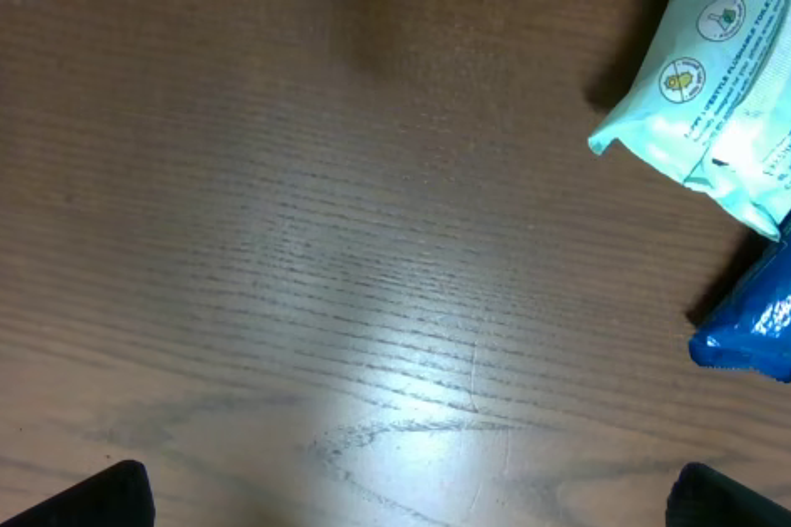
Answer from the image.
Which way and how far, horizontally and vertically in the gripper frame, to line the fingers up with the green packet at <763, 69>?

109 mm right / 64 mm up

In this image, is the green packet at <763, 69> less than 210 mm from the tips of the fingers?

yes

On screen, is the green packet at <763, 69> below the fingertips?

no

